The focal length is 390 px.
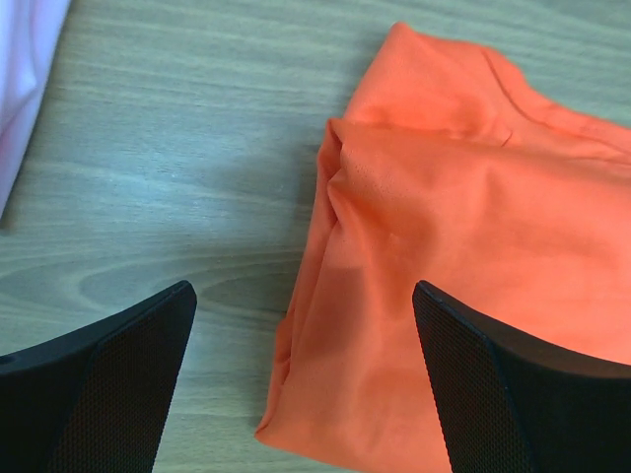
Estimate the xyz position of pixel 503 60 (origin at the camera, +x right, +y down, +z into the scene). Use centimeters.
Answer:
(9.4, -9.2, 19.4)

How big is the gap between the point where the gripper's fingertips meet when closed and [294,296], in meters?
0.04

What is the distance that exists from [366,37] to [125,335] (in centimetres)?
16.8

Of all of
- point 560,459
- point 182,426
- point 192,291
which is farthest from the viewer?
point 182,426

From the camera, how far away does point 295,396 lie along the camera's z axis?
0.570 ft

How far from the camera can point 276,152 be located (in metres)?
0.19

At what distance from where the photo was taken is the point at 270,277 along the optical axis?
19.4 centimetres

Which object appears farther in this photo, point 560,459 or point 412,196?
point 412,196

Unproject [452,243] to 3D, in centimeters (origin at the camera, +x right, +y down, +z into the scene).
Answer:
(5.9, 0.1, 16.9)

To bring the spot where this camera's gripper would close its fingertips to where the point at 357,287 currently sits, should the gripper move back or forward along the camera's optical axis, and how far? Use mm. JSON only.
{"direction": "forward", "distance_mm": 23}

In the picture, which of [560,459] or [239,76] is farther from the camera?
[239,76]

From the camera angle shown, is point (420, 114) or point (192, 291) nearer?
point (192, 291)

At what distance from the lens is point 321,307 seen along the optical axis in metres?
0.17

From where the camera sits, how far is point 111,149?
0.574ft

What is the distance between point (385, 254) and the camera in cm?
17.4

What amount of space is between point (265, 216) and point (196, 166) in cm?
4.0

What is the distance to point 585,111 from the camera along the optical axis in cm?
21.1

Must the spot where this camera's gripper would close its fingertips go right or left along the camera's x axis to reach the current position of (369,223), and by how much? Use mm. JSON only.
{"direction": "right", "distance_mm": 29}

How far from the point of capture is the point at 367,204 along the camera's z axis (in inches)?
6.53

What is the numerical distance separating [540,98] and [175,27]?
186 mm

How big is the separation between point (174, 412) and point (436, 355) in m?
0.14

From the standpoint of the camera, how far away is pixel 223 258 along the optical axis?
18.9 cm

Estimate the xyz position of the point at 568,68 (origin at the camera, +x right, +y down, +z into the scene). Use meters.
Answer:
(0.135, -0.093, 0.206)

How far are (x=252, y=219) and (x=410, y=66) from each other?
0.10 metres

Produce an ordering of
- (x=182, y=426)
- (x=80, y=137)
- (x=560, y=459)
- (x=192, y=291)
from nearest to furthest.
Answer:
(x=560, y=459)
(x=192, y=291)
(x=80, y=137)
(x=182, y=426)

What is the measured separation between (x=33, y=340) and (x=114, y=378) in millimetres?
124

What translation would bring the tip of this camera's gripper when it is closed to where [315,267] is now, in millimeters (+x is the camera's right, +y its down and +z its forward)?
(5, -6, 33)
